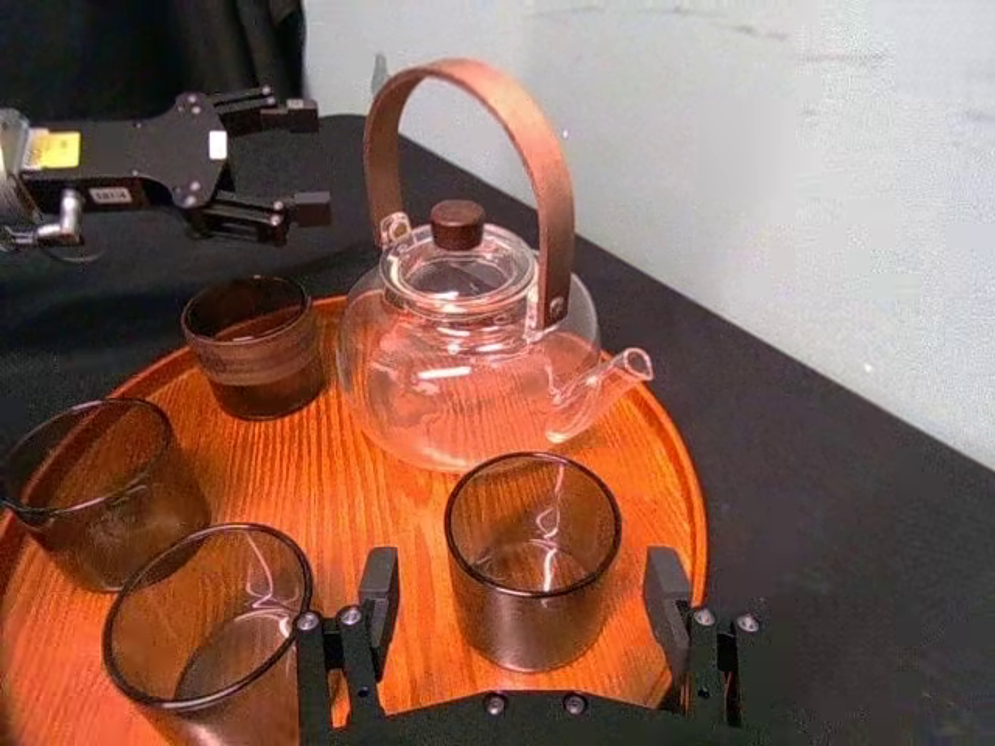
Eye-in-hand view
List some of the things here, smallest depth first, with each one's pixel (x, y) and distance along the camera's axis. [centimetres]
1. brown glass cup: [201, 637], 25.0 cm
2. clear glass teapot: [464, 347], 28.4 cm
3. brown glass cup: [534, 540], 28.6 cm
4. brown glass cup: [103, 485], 30.1 cm
5. brown glass cup: [255, 339], 31.8 cm
6. round wooden tray: [310, 474], 32.3 cm

